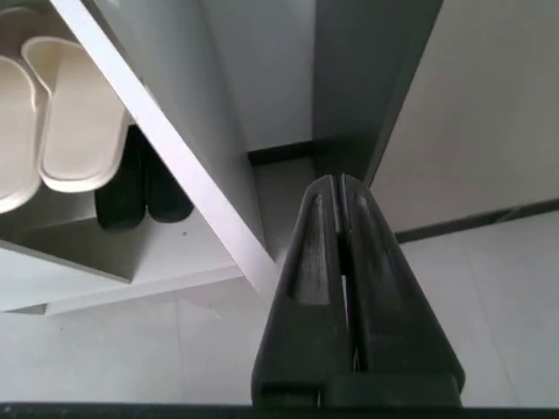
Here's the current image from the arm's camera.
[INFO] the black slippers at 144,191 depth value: 63.5cm
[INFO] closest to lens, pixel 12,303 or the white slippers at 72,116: the white slippers at 72,116
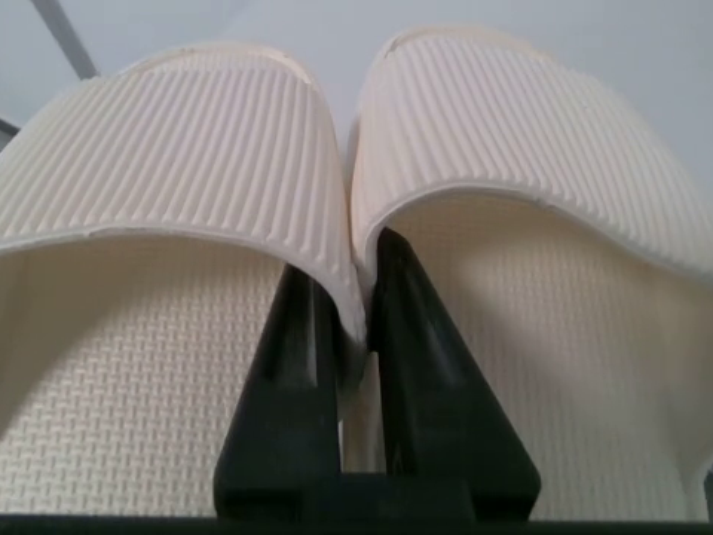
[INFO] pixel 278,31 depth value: 58.1cm
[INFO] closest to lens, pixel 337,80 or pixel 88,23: pixel 337,80
